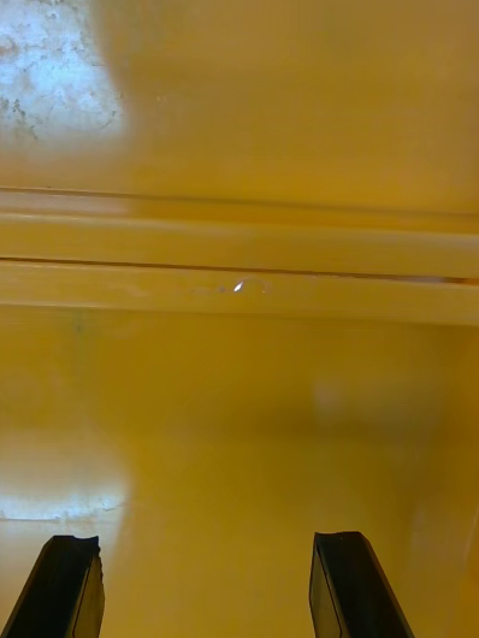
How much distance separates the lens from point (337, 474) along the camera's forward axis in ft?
0.852

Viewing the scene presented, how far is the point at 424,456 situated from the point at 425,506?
0.108ft

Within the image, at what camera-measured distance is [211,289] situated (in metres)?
0.159

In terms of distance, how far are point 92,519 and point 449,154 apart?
0.842ft

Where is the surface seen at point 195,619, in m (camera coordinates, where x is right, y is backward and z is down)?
(-0.026, -0.278, 0.181)

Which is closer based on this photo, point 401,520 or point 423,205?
point 423,205

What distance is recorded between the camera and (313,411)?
9.75 inches

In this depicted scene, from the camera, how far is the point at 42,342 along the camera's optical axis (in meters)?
0.223

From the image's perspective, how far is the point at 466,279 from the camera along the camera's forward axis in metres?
0.168

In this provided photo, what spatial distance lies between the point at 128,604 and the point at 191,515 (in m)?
0.073

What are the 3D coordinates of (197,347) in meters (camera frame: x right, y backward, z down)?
(-0.021, -0.231, 0.014)

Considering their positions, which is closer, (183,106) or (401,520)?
(183,106)

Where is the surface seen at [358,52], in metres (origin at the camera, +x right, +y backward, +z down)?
(0.050, -0.202, -0.112)

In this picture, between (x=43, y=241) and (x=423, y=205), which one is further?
(x=423, y=205)

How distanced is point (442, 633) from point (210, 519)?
17.4 centimetres

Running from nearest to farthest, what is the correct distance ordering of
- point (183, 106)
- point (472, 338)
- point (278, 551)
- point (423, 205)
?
point (183, 106) → point (423, 205) → point (472, 338) → point (278, 551)

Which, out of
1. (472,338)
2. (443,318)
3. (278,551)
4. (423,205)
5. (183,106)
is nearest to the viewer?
(443,318)

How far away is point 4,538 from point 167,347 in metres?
0.146

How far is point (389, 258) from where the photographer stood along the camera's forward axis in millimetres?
162

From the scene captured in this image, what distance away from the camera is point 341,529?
27.1 centimetres

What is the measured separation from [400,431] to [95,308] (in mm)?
178

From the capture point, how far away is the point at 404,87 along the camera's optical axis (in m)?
0.208

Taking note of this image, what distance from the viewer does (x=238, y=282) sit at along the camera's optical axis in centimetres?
15.9
